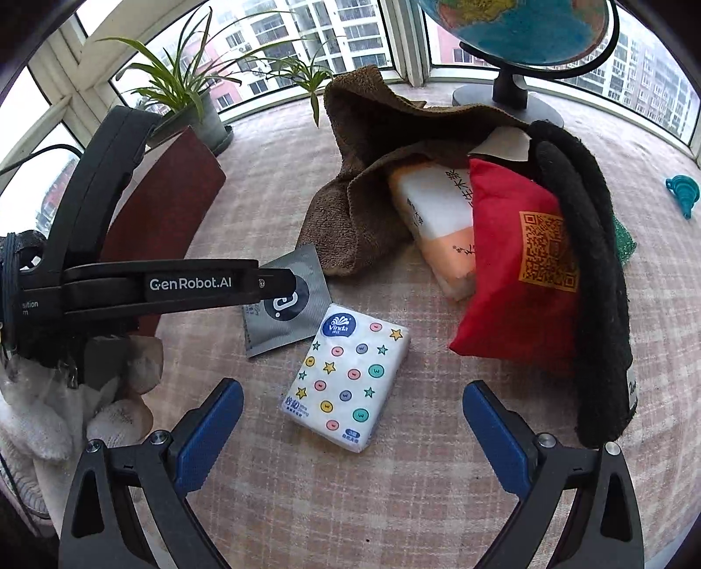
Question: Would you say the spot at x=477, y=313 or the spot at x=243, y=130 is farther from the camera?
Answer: spot at x=243, y=130

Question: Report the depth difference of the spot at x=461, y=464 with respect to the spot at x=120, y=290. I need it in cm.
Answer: 6.6

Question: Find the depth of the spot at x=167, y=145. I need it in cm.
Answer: 25.2

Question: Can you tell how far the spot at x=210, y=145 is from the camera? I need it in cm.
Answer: 34.7

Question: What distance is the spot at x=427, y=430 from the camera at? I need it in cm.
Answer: 14.4

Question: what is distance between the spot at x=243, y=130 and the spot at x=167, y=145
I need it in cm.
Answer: 18.7

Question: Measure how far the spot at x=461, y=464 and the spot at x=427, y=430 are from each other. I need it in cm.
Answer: 3.1

